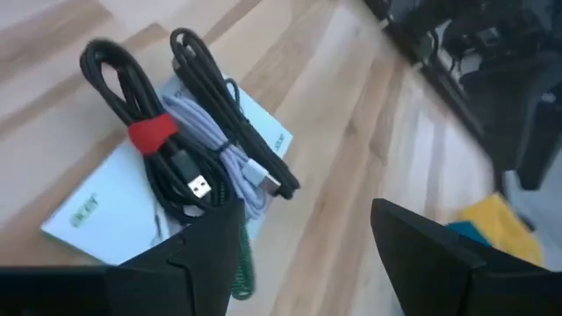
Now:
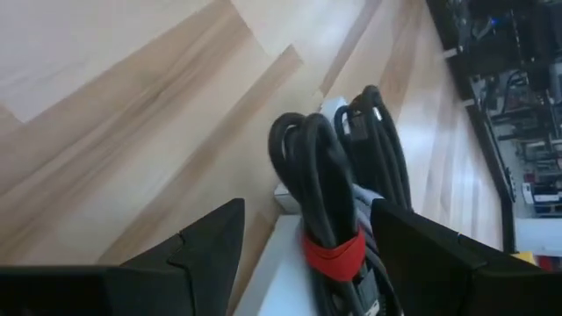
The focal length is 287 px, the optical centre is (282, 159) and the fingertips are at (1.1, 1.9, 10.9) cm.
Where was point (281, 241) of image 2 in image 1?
[124, 143]
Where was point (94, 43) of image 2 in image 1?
out of view
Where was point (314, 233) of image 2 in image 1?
[123, 119]
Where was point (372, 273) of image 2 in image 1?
[186, 153]
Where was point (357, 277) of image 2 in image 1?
[167, 152]
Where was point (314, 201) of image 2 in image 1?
[104, 88]
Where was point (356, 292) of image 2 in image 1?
[166, 163]
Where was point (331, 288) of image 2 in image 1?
[151, 164]
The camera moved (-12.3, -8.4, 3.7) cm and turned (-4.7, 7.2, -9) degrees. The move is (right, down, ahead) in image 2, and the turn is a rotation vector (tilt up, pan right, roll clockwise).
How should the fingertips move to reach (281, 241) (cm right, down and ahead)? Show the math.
In image 1: (124, 143)
Lens distortion: small
With the camera's turn undone = (124, 143) rotated by (4.7, -7.2, 9) degrees = (78, 87)
Disparity in x = 78 − 281 = -203 px
Pixels from centre = 78 − 282 = -204 px
Depth = (focal length × move right − pixels from centre × move ahead) ÷ disparity = (287 × (-12.3) − (-204) × 3.7) ÷ (-203) = (-3530.1 − (-754.8)) ÷ (-203) = -2775.3 ÷ (-203) = 13.7 cm
Right of the camera = (x − centre x) × depth ÷ focal length = (281 − 282) × 13.7 ÷ 287 = 0.0 cm
Down from the camera = (y − centre y) × depth ÷ focal length = (241 − 159) × 13.7 ÷ 287 = 3.9 cm
From the fingertips = (right, down, depth) − fingertips = (0.0, 3.9, 13.7) − (1.1, 1.9, 10.9) = (-1.1, 2.0, 2.8) cm
Between the fingers? no
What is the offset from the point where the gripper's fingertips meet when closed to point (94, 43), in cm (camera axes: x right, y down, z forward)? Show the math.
In image 1: out of view, so can't triangulate
Estimated depth ≈ 10.0 cm
Right of the camera = (x − centre x) × depth ÷ focal length = (94 − 282) × 10.0 ÷ 287 = -6.6 cm
Down from the camera = (y − centre y) × depth ÷ focal length = (43 − 159) × 10.0 ÷ 287 = -4.0 cm
From the fingertips = (right, down, depth) − fingertips = (-6.6, -4.0, 10.0) − (1.1, 1.9, 10.9) = (-7.7, -5.9, -0.9) cm
Between the fingers? no
